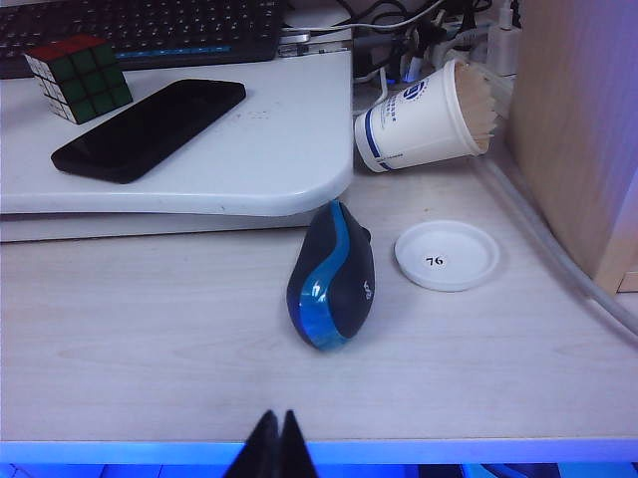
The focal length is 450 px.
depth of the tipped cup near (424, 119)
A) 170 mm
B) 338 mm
B

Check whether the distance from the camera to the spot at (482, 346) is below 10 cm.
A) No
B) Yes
A

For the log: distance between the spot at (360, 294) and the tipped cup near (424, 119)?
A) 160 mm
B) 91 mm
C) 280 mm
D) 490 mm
A

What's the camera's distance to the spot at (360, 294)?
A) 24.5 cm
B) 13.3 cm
A

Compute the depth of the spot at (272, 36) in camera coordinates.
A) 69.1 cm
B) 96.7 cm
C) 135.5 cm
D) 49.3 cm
D

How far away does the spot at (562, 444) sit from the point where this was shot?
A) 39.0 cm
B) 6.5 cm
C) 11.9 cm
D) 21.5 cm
D

